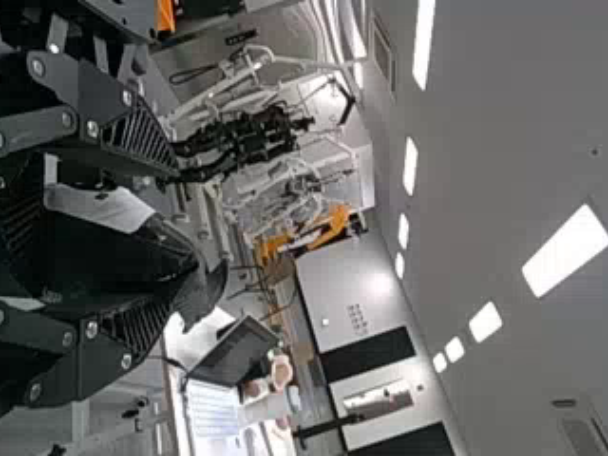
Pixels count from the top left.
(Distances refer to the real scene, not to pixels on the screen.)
distance from the point at column 369, row 247 to the point at column 251, row 386 is roughly 24.8 ft
The vector from the point at column 603, row 50 to the point at column 358, row 373 has a length of 25.2 ft.
Going straight from the point at column 276, row 137 to the point at column 375, row 407 covers 22.8 ft.
The camera depth at the point at column 251, row 386 is 4.9 ft.
From the camera's viewpoint, the closer of the point at column 375, row 407 and the point at column 276, row 137 is the point at column 276, row 137.
